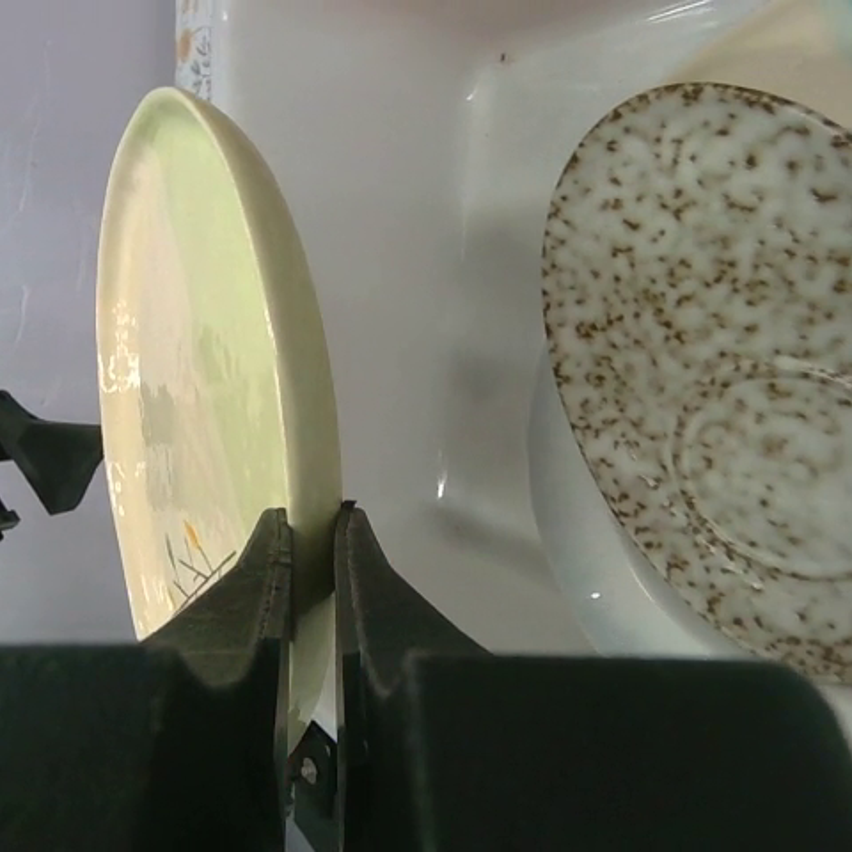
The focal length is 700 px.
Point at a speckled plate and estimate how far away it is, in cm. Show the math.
Location: (723, 339)
Edge pixels: (716, 86), (716, 629)
Apparent size = 629 − 86 = 543 px
Actual size ≈ 16.3 cm
Distance from the camera = focal length × actual size ÷ apparent size = 700 × 16.3 ÷ 543 = 21.0 cm
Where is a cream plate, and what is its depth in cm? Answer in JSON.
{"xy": [208, 339], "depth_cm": 21.5}
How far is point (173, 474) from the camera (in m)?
0.26
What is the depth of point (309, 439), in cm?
13.1
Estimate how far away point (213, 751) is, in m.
0.05
